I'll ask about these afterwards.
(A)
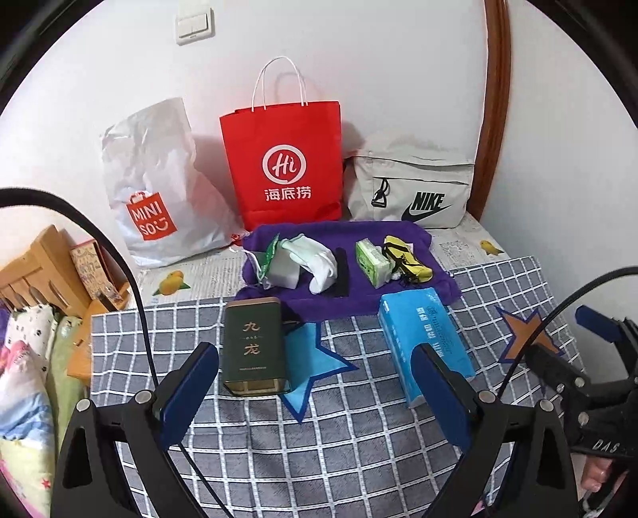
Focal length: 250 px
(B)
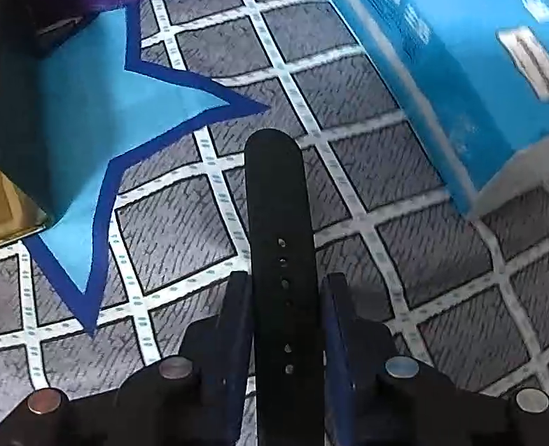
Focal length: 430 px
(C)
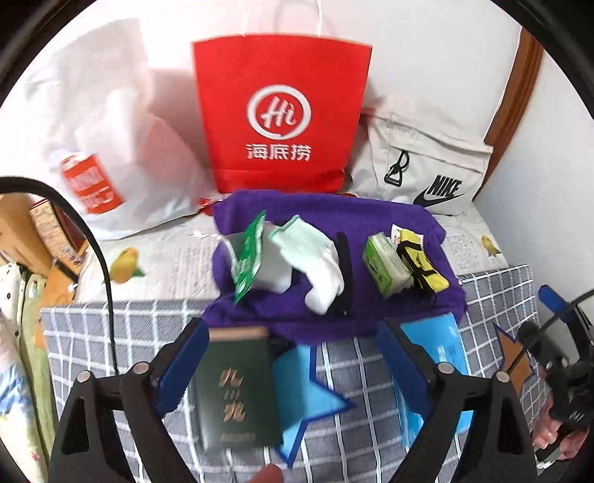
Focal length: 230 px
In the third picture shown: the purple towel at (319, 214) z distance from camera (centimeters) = 36.0
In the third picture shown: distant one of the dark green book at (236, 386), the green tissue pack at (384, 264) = green tissue pack
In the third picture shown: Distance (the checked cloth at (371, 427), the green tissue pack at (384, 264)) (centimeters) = 20.6
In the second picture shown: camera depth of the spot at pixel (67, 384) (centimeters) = 12.9
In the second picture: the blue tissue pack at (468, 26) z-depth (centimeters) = 11.6
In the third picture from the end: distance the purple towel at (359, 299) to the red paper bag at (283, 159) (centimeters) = 29.8
